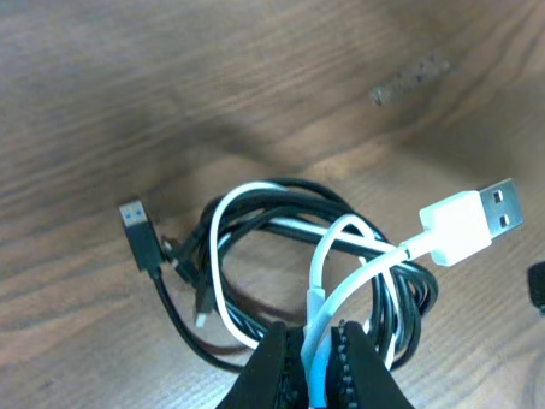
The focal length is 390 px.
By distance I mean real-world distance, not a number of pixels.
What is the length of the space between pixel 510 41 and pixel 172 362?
0.37 m

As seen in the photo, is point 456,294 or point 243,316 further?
point 456,294

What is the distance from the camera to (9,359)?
0.21 metres

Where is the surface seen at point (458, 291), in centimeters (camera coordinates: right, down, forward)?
(13.3, 6.2, 26.4)

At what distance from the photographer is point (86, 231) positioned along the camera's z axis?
0.23 metres

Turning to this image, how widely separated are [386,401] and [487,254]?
0.26 m

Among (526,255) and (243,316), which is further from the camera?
(526,255)

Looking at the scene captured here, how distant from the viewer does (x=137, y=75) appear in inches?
10.30

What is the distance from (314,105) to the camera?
27.8cm

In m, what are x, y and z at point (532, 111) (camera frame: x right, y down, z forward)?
(0.224, -0.081, 0.313)

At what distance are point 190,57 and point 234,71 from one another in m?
0.03

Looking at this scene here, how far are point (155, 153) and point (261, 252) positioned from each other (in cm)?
9.0

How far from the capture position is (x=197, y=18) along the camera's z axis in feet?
0.91

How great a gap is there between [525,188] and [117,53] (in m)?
0.32

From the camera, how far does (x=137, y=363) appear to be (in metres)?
0.22

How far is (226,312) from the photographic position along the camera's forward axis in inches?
8.47

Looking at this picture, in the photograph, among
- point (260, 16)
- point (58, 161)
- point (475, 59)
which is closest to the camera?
point (58, 161)

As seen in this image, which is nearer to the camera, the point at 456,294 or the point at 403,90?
the point at 456,294

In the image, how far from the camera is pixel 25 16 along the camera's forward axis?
0.26 meters

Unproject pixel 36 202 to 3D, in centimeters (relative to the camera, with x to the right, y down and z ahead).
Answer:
(-13.2, -0.1, 23.5)

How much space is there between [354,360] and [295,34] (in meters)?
0.27

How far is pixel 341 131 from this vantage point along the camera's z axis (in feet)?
0.91

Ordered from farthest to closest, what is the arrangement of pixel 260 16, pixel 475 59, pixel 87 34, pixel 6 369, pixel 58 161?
1. pixel 475 59
2. pixel 260 16
3. pixel 87 34
4. pixel 58 161
5. pixel 6 369
